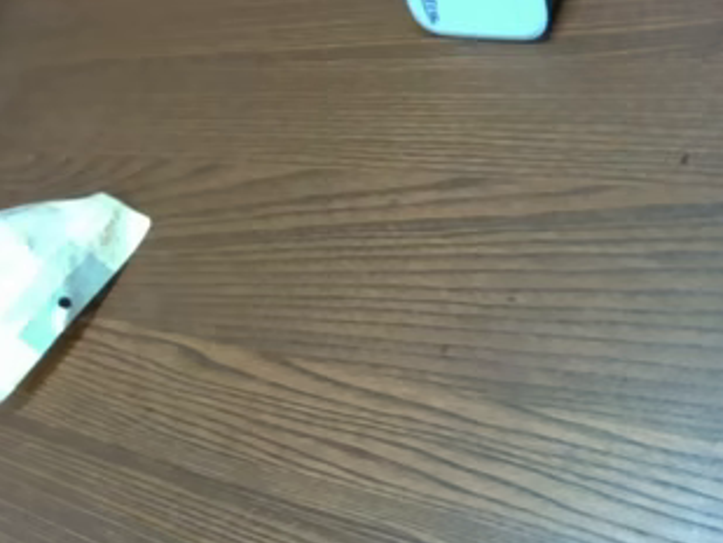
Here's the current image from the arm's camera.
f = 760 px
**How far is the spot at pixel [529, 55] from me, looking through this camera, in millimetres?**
It's roughly 445 millimeters from the lens.

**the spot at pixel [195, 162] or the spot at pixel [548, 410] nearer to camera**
The nearer one is the spot at pixel [548, 410].

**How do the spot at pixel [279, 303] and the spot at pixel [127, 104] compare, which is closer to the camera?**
It's the spot at pixel [279, 303].

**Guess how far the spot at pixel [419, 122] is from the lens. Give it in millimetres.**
457 millimeters from the camera.

